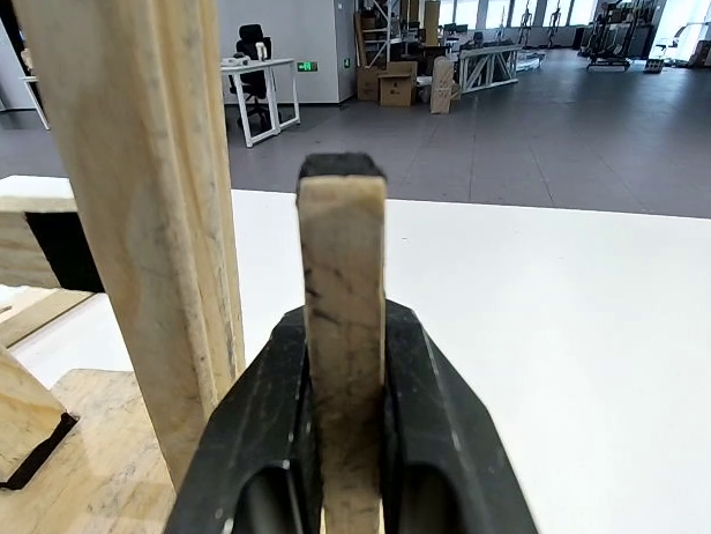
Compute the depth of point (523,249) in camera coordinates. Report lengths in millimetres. About 336mm
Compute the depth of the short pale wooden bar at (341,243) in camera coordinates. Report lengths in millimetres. About 55mm
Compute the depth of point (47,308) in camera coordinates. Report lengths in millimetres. About 265mm
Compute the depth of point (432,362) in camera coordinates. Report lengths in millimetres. About 64mm
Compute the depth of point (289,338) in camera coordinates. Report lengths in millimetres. About 71mm
